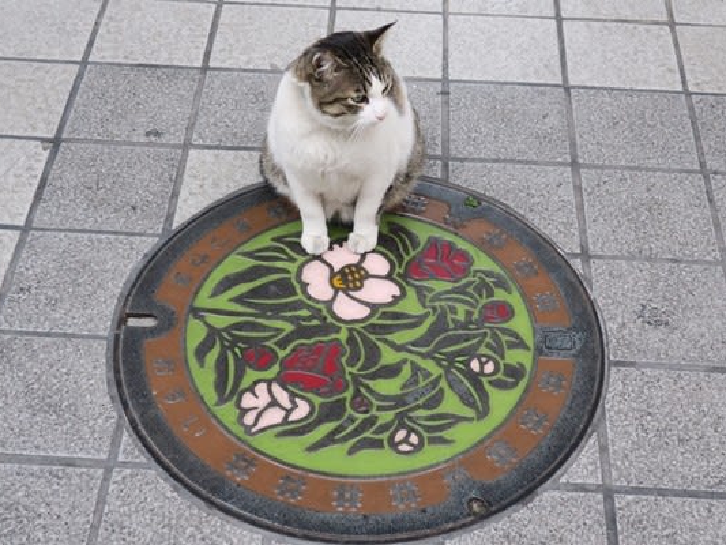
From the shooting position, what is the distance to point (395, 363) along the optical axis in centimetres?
216

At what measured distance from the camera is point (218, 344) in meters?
2.19

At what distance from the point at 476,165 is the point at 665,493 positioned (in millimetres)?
1099

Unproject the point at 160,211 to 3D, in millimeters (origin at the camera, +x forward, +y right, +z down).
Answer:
(2486, -564, -168)

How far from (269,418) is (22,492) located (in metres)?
0.55

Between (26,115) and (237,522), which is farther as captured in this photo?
(26,115)

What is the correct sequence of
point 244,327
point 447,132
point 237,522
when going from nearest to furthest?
point 237,522 < point 244,327 < point 447,132

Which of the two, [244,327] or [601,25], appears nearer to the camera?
[244,327]

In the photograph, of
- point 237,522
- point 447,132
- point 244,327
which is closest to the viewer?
point 237,522

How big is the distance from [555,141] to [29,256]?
1.55 metres

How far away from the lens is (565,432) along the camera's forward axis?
2.05 metres

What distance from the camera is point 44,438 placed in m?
2.02

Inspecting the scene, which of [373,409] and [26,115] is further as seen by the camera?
[26,115]

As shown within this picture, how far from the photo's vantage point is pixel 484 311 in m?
2.26

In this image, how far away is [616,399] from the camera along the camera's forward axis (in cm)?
211

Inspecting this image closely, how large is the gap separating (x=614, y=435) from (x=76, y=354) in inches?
50.9

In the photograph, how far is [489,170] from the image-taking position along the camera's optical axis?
2611mm

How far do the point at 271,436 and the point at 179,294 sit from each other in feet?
1.61

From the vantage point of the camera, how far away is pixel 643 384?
2.14 meters

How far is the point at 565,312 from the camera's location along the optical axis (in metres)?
2.27

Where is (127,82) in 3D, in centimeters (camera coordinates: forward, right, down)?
(285, -75, -60)

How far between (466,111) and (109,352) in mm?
1316

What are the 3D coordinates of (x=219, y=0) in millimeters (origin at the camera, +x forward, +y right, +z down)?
(3127, -500, -951)
